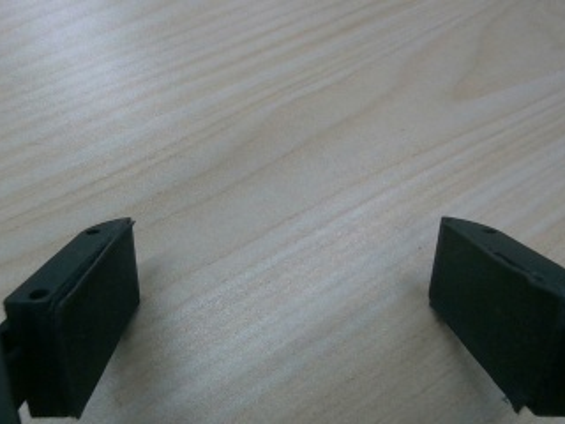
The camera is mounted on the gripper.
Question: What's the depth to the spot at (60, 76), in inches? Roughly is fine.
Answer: 5 inches.

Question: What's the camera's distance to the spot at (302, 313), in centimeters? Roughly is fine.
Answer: 10 centimeters.

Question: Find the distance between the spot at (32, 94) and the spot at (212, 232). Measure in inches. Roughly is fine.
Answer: 3 inches.

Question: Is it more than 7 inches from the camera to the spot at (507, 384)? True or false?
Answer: False.

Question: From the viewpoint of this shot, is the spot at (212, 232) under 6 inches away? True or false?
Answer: True.

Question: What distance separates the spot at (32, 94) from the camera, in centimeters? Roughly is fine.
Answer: 13 centimeters.

